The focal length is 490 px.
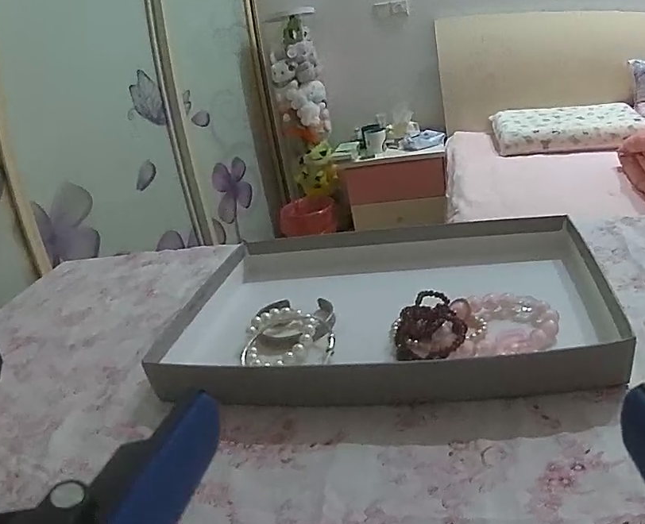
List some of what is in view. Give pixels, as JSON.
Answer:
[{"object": "dark red bead bracelet", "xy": [425, 323]}, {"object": "pink bead bracelets", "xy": [516, 327]}]

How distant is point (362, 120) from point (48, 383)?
2.18m

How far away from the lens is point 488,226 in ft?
1.43

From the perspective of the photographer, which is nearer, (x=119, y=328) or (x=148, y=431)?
(x=148, y=431)

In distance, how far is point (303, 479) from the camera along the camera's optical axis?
25.2 centimetres

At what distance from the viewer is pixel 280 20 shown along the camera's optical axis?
7.093 feet

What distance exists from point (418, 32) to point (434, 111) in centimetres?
40.4

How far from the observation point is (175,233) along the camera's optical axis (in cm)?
168.6

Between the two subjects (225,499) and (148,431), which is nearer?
(225,499)

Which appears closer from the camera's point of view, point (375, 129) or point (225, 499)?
point (225, 499)

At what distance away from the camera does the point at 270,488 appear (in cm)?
25.0

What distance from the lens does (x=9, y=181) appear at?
36.70 inches

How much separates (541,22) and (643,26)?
0.52 meters

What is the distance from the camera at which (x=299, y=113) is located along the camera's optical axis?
2.23 metres

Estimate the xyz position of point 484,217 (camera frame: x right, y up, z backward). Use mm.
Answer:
(457, 127, -1332)

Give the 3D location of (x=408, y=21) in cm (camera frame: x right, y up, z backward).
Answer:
(37.0, 115.3, -210.7)

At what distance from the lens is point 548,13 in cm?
187.3

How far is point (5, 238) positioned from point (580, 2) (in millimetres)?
2414
